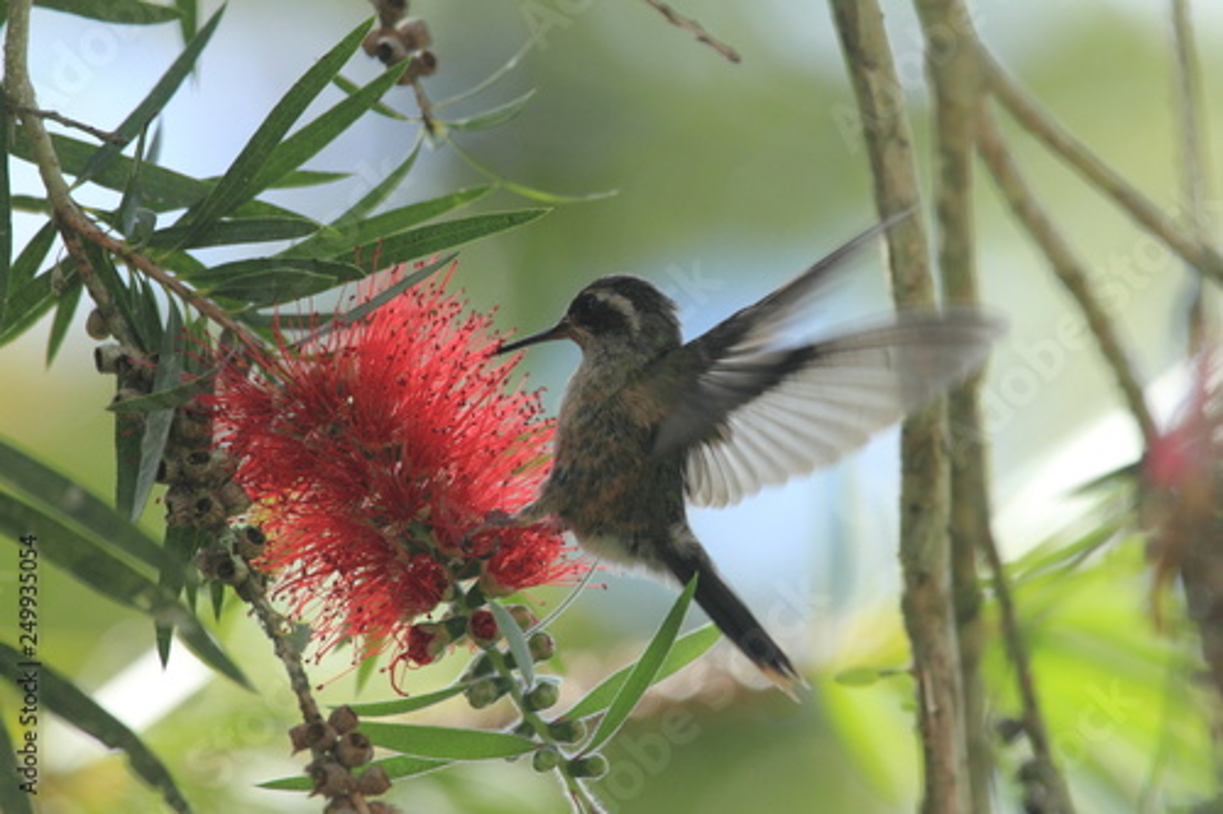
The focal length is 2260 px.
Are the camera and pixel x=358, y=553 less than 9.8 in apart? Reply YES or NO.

NO.

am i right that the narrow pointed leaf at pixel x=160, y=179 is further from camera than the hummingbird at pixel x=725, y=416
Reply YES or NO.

NO.

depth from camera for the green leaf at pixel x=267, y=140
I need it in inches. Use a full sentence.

Judging by eye, the green leaf at pixel x=267, y=140 is 14.6 in from the camera.

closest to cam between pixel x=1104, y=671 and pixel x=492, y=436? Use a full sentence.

In this photo, of pixel x=1104, y=671 and pixel x=492, y=436, the one closer to the camera is pixel x=492, y=436.

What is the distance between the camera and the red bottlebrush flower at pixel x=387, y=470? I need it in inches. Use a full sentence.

The camera depth at the red bottlebrush flower at pixel x=387, y=470 is 16.0 in.

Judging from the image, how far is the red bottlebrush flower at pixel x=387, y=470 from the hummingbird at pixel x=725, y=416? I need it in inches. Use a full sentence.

Between the red bottlebrush flower at pixel x=387, y=470 and the hummingbird at pixel x=725, y=416, the distance is 3.3 in.

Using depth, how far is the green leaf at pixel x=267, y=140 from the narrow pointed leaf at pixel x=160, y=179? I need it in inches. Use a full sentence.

As the crow flies, the green leaf at pixel x=267, y=140 to the narrow pointed leaf at pixel x=160, y=179 is 1.0 in.

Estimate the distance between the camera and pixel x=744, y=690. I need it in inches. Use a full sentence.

The estimated depth of pixel x=744, y=690 from the camera is 24.4 in.

